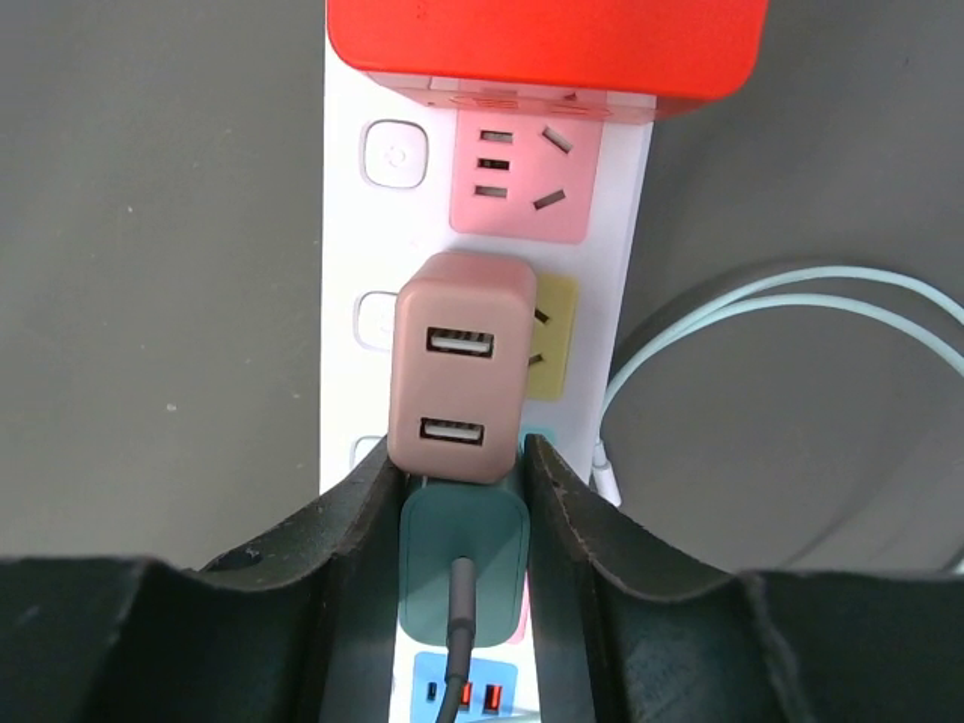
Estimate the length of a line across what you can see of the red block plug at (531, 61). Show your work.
Actual span ≈ 5.8 cm
Opposite edges: (342, 61), (755, 61)
Apparent span = 755 − 342 = 413 px
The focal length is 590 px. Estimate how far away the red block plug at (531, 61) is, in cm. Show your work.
Distance from the camera = focal length × actual span ÷ apparent span = 590 × 5.8 ÷ 413 = 8.3 cm
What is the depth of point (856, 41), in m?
0.154
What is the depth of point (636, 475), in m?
0.200
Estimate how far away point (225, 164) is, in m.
0.176
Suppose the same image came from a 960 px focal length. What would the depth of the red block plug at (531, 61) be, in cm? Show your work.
Distance from the camera = focal length × actual span ÷ apparent span = 960 × 5.8 ÷ 413 = 13.5 cm
